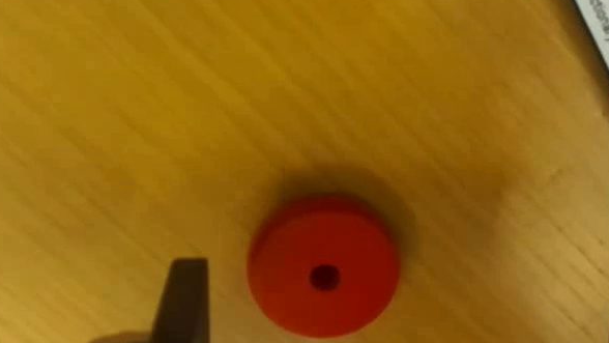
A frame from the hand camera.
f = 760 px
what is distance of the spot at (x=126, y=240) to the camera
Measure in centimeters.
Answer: Its depth is about 18.4 cm.
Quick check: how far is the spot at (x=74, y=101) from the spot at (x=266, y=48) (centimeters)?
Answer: Roughly 4.5 cm in a straight line.
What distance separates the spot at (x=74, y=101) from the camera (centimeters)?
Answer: It's 17.1 cm away.
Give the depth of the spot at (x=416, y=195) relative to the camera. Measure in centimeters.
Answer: I'd estimate 18.5 cm.
